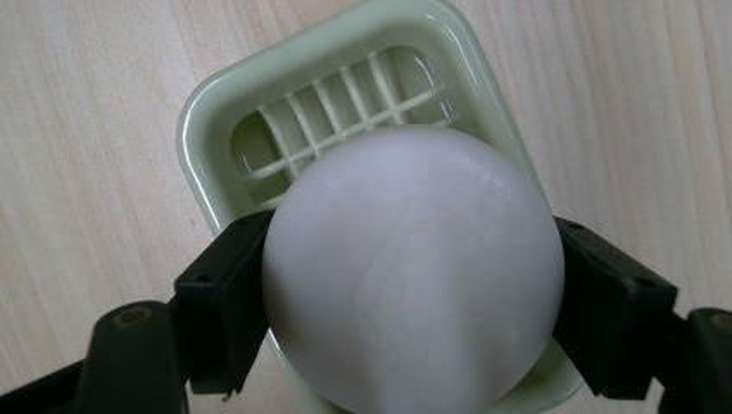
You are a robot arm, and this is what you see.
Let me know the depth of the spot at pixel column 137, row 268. 13.7 cm from the camera.
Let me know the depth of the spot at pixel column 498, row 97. 9.6 cm from the camera.
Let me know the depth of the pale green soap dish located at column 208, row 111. 9.7 cm from the camera.
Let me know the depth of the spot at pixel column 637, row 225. 13.2 cm from the camera.
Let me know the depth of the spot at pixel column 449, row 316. 6.7 cm from the camera.
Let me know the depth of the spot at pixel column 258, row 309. 7.7 cm from the camera.
